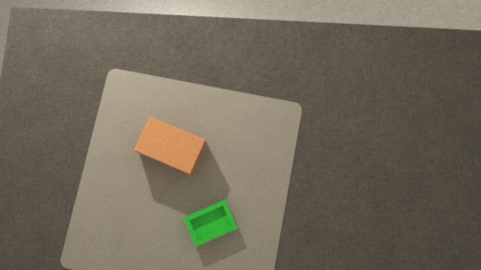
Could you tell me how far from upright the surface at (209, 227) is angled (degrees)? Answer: 90
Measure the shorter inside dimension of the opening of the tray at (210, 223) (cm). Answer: 3.8
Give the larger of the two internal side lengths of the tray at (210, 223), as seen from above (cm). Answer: 6.3
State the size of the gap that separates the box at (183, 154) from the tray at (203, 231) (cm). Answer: 6.2
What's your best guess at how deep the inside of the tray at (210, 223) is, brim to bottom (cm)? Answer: 0.8
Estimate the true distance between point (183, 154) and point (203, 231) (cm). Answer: 14.0
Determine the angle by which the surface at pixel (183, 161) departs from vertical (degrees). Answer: 90
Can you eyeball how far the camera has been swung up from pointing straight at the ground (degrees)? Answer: 10
